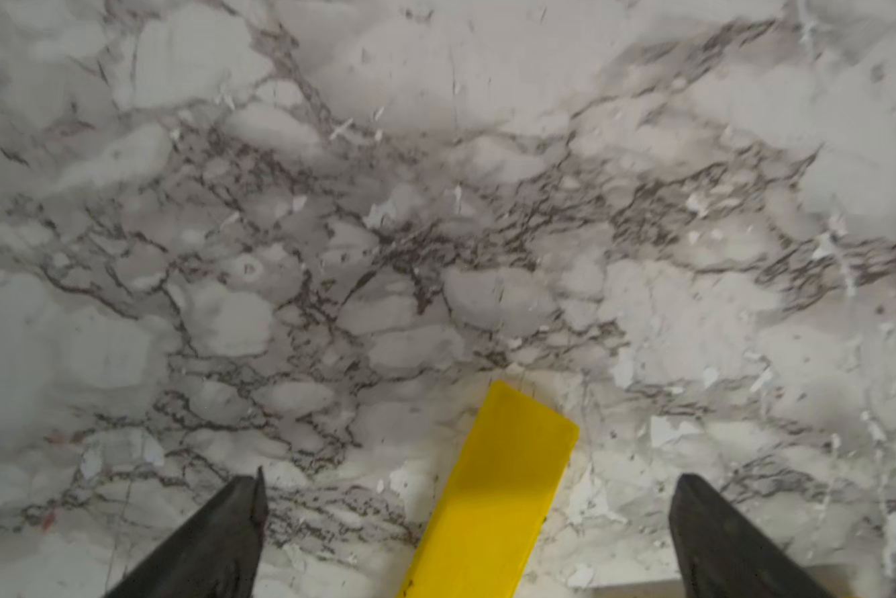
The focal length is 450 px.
(1) Robot, how far forward along the gripper's axis is the slanted yellow bar at (494, 519) from your fingertips? (Unit: centimetres) Digits only.
Solution: 2.3
(2) Give me the side offset to the slanted yellow bar at (494, 519), measured from the fingertips. (Unit: centimetres) Digits only. Use signs: + is right.
Solution: 1.1
